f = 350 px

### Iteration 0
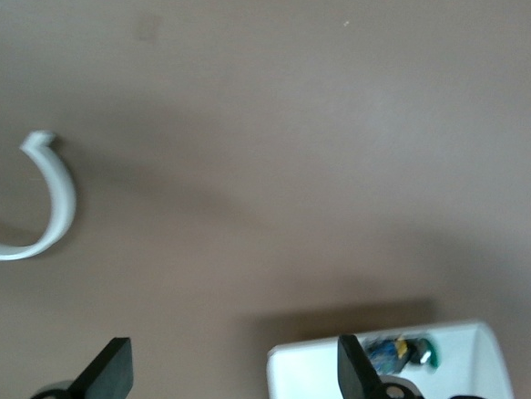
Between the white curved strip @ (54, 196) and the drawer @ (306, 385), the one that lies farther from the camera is the drawer.
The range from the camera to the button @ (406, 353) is 426 mm.

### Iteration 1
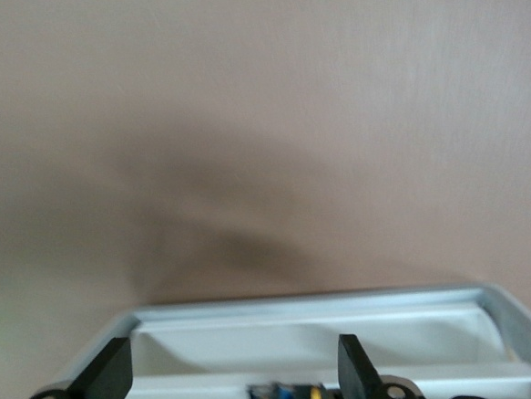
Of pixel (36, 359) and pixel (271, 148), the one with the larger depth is pixel (36, 359).
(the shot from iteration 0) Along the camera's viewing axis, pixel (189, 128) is 414 mm out.
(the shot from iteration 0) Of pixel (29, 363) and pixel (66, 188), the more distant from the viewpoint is pixel (29, 363).
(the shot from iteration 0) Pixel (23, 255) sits 432 mm from the camera.
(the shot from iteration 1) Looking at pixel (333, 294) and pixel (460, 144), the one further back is pixel (333, 294).
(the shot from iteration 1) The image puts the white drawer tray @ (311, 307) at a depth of 255 mm.
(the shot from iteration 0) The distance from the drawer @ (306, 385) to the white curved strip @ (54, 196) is 416 mm.
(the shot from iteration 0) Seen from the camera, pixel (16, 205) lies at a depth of 426 mm.
